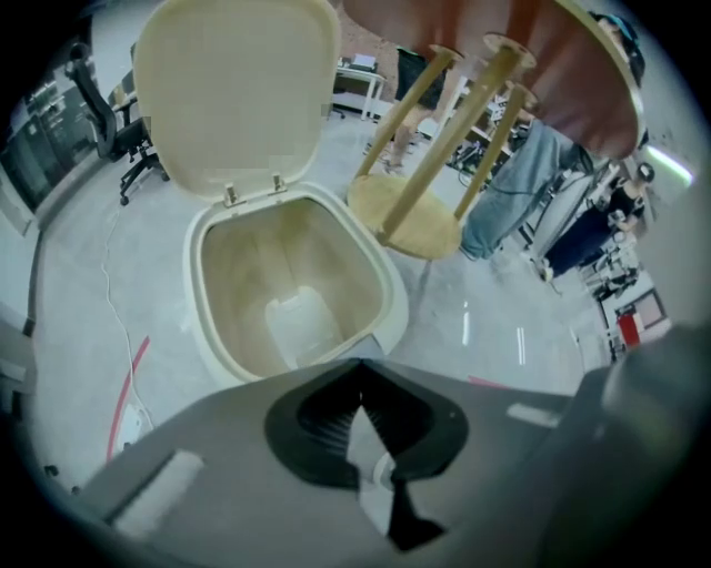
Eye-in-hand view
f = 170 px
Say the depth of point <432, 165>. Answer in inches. roughly 8.9 in
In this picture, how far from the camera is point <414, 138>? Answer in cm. roughly 185.4 cm
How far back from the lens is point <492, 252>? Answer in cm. roughly 83.4 cm
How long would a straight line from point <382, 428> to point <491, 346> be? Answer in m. roughly 0.845 m
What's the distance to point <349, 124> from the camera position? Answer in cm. roughly 178.2 cm
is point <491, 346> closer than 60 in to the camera yes
